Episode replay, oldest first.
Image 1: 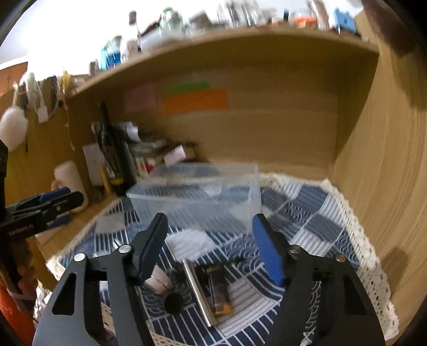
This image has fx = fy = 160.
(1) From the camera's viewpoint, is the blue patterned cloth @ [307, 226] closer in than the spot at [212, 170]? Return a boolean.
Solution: True
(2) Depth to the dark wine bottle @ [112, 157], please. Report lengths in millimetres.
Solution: 392 mm.
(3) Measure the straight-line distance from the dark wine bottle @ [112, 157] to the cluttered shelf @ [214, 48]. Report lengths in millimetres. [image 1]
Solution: 363 mm.
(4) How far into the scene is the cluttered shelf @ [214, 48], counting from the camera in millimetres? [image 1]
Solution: 223 mm.
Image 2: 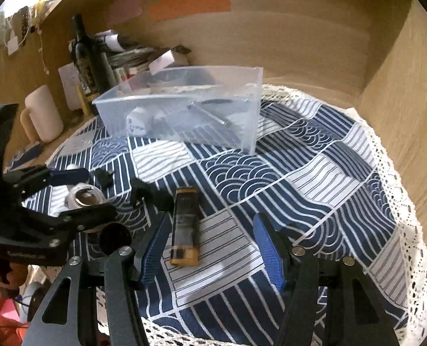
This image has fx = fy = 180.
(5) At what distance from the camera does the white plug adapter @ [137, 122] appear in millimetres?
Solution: 240 mm.
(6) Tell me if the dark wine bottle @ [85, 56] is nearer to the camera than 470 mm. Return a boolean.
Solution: True
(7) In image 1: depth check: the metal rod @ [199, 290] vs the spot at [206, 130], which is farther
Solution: The spot at [206, 130].
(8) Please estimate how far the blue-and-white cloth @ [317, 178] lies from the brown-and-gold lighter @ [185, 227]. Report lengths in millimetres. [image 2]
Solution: 154 mm.
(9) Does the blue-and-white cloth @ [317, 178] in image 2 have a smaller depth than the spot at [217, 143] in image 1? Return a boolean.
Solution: True
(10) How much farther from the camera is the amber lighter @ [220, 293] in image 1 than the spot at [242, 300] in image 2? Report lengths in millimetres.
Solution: 81 mm.
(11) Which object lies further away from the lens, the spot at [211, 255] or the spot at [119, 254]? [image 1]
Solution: The spot at [211, 255].
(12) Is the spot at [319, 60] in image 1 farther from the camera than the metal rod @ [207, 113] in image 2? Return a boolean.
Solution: True
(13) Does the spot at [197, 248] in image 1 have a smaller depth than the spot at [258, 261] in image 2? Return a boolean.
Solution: False
